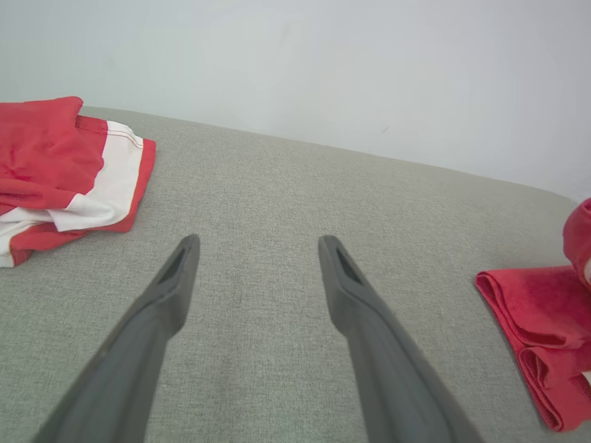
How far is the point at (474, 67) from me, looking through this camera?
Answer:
~23.9 inches
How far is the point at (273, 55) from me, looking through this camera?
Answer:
~21.1 inches
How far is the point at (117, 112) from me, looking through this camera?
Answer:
~16.0 inches
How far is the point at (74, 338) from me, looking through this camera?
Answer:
~6.6 inches
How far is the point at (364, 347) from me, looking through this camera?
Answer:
~2.8 inches
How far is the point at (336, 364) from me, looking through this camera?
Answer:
~8.3 inches
